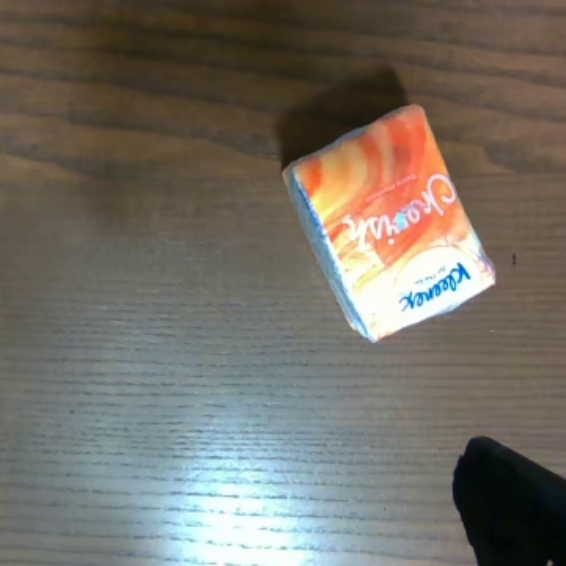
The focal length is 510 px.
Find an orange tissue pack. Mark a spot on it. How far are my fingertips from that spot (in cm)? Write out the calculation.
Where the fingertips would meet: pixel (207, 464), depth ≈ 9.5 cm
Orange tissue pack: pixel (393, 241), depth ≈ 18.1 cm
Forward = object depth − fingertip depth = 18.1 − 9.5 = 8.6 cm
Right of the fingertips ≈ 6.5 cm
Down from the fingertips ≈ -4.9 cm
Total distance = √(forward² + right² + down²) = √(8.6² + 6.5² + (-4.9)²) = 11.8 cm
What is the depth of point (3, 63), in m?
0.199
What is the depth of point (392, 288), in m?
0.185
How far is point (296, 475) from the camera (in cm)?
22.6
